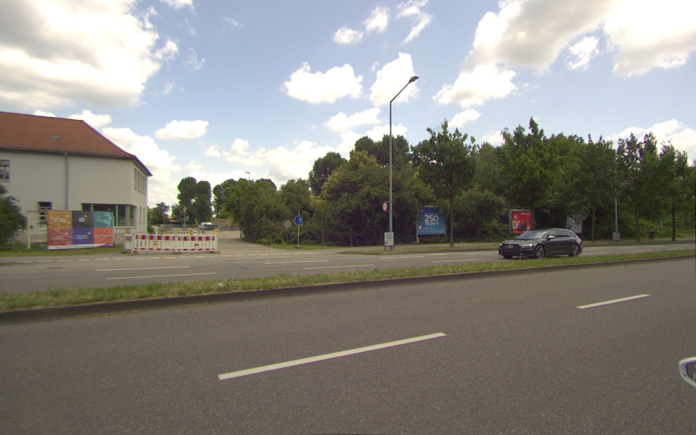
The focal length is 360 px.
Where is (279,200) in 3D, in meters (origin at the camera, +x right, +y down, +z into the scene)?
(-7.29, -1.91, 36.57)

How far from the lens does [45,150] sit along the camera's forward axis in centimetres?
3258

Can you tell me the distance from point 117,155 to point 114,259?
2442cm

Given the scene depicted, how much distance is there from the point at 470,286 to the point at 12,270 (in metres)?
13.4

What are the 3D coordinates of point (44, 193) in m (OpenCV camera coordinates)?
(-27.94, -2.39, 32.57)

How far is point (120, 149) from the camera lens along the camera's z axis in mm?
35038

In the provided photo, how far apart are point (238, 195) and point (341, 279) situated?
4288 centimetres

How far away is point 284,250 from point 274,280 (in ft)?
46.9

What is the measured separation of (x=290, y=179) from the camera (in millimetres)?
43761

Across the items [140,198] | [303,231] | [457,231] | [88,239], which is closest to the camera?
[88,239]

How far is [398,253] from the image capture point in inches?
727

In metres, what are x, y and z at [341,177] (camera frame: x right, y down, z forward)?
(-0.89, -3.83, 33.36)

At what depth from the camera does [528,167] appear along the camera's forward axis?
28662 millimetres

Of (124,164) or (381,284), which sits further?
(124,164)

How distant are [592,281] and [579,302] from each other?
3.00m

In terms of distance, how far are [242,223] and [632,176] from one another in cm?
4666

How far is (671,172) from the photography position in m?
38.2

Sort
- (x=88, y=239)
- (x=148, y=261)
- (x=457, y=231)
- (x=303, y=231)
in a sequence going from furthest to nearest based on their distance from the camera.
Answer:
(x=457, y=231) → (x=303, y=231) → (x=88, y=239) → (x=148, y=261)

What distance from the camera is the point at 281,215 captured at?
37572mm

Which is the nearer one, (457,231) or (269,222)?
(269,222)

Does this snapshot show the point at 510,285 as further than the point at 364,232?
No

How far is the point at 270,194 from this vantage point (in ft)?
125

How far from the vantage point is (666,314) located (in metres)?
5.83
